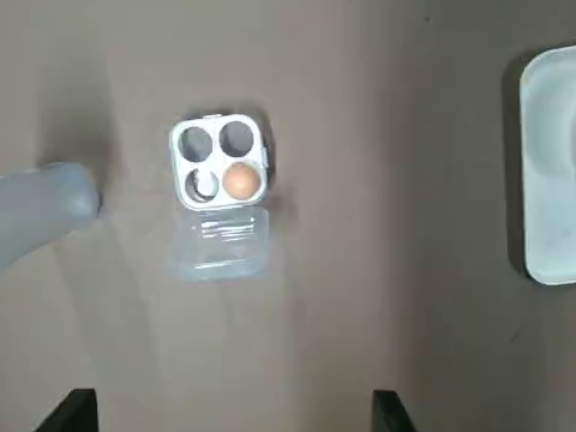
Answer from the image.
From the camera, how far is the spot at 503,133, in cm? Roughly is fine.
55 centimeters

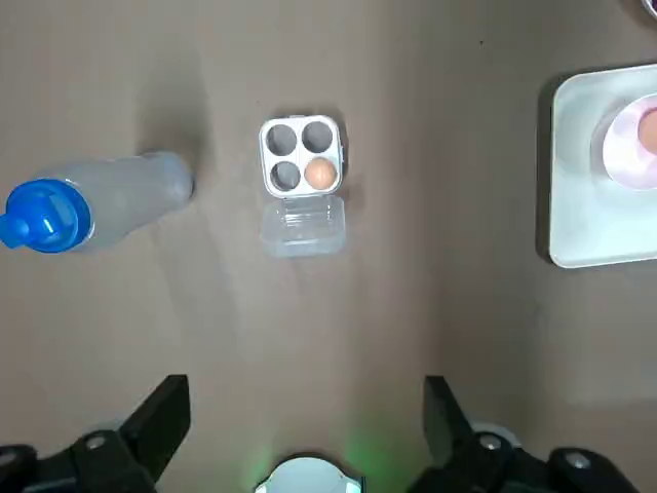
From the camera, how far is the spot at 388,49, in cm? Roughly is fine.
52 centimeters

